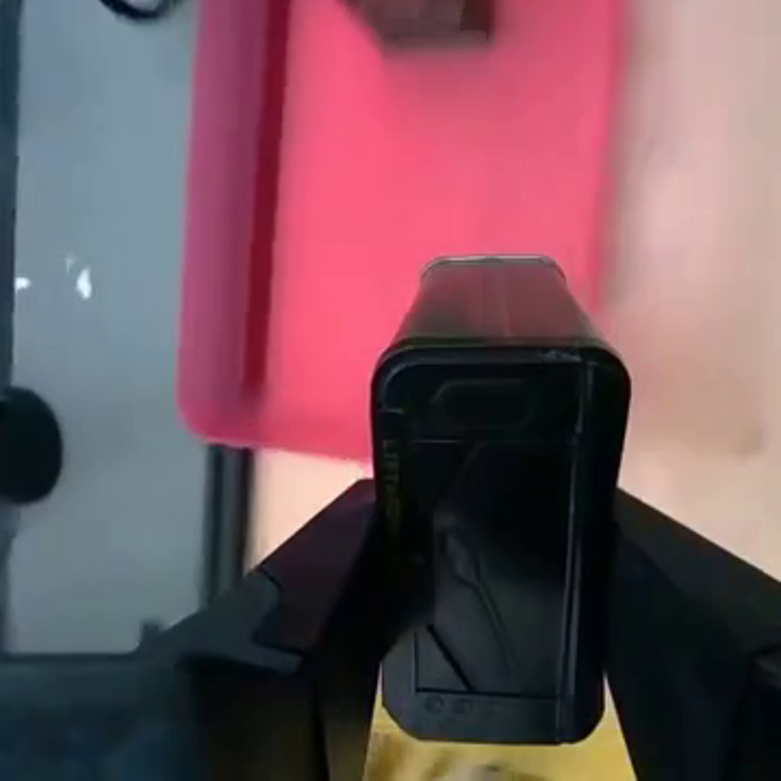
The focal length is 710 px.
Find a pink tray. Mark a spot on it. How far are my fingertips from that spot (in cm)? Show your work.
Where the fingertips would meet: pixel (487, 520), depth ≈ 11.0 cm
Pink tray: pixel (385, 159), depth ≈ 35.4 cm
Ahead = object depth - fingertip depth = 35.4 - 11.0 = 24.4 cm
Right of the fingertips ≈ -2.9 cm
Down from the fingertips ≈ -13.9 cm
Distance = √(ahead² + right² + down²) = √(24.4² + (-2.9)² + (-13.9)²) = 28.2 cm
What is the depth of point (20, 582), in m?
1.549
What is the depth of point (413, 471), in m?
0.084
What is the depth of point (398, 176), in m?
0.353
